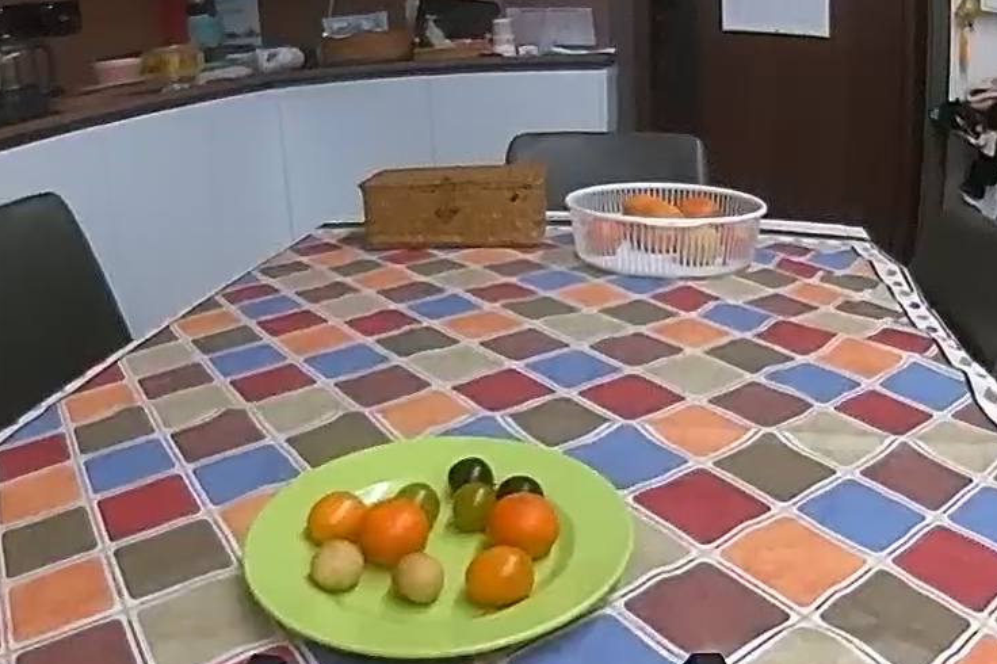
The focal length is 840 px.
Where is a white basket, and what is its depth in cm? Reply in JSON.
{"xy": [663, 229], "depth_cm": 92.5}
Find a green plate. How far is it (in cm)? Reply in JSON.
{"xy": [581, 591], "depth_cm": 41.4}
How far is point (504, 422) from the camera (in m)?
0.628
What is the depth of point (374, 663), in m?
0.399
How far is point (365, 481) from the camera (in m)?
0.536
